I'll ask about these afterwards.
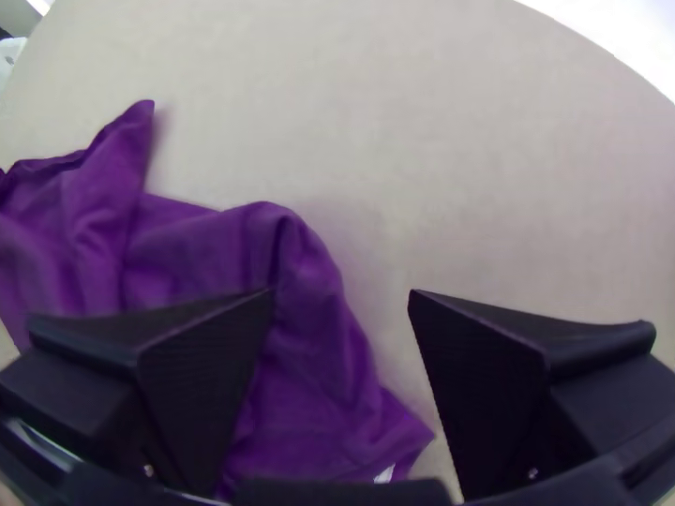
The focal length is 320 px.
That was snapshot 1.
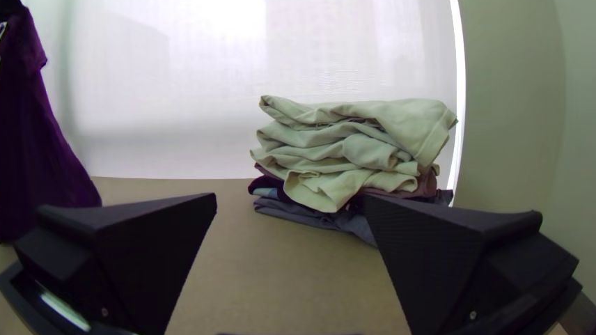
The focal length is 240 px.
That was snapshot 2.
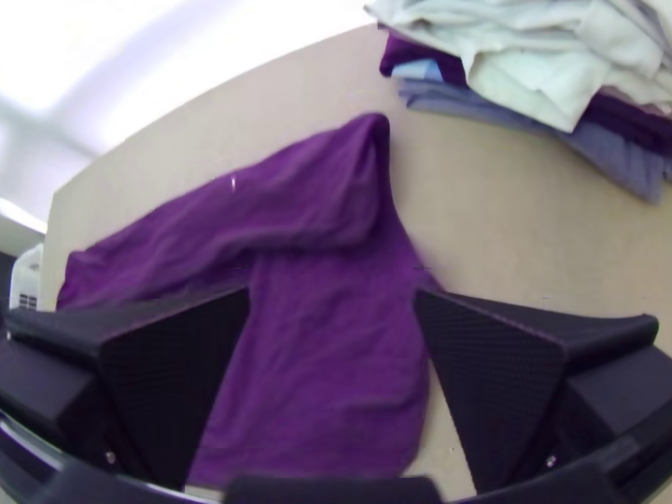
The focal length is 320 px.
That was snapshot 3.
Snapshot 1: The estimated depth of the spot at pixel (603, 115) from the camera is 16.0 centimeters.
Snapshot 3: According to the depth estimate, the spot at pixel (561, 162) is 23.3 centimeters from the camera.
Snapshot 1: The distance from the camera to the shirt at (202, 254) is 16.7 centimeters.
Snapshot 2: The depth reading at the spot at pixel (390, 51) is 57.6 centimeters.
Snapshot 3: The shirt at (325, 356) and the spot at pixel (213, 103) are 38.0 centimeters apart.
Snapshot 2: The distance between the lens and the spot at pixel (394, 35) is 55.9 centimeters.
